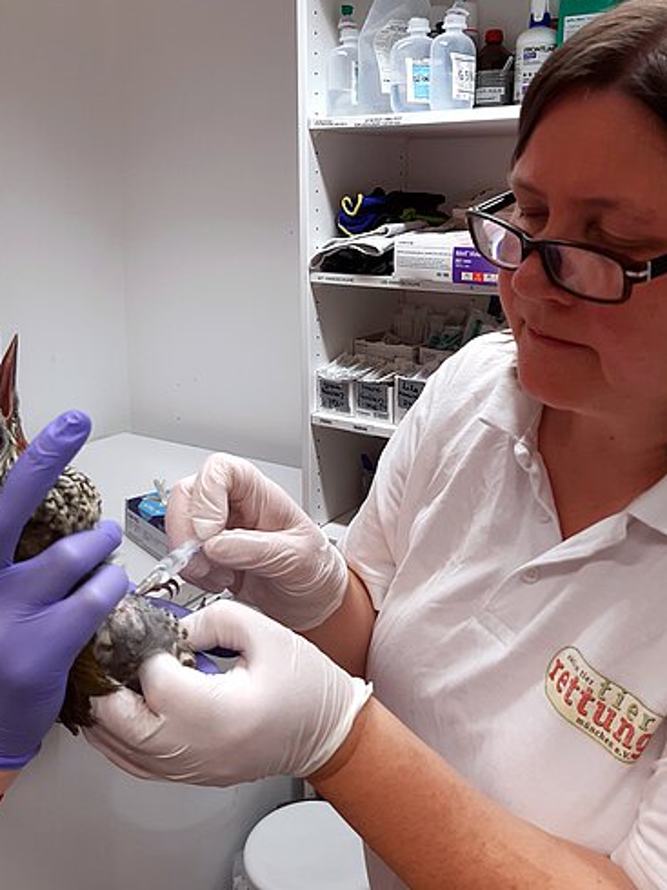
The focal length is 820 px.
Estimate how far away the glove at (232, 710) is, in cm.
46.5
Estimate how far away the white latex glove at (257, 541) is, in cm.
52.5
